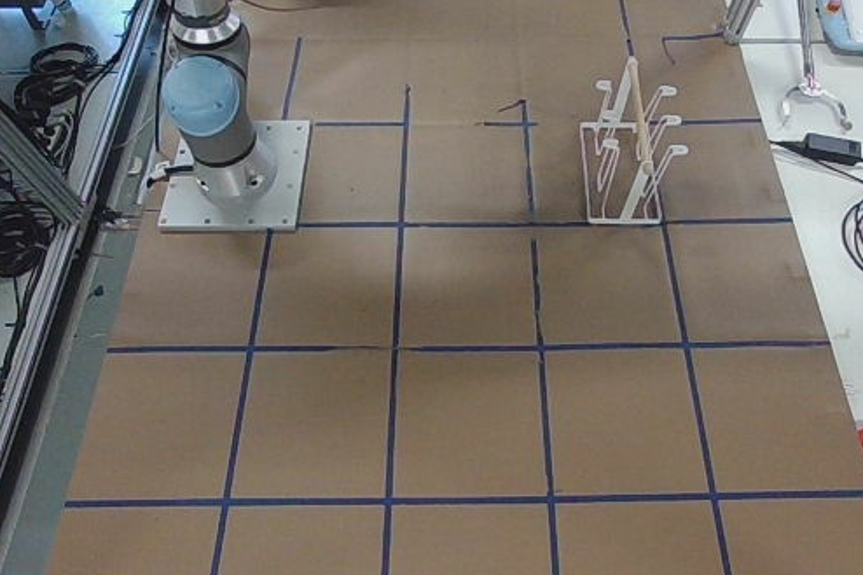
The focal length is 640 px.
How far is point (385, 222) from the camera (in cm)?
118.1
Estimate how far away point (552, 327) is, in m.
1.078
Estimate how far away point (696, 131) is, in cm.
127.7
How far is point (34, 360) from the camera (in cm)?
177.5
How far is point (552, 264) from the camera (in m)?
1.137
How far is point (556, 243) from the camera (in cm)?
115.6
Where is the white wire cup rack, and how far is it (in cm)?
(622, 172), 122.3 cm
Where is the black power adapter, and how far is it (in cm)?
(839, 149), 133.2 cm
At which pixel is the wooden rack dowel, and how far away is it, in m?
(645, 166), 1.031 m
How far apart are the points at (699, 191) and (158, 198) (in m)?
1.016
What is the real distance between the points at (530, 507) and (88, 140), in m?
1.934
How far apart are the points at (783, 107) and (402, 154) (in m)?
0.835
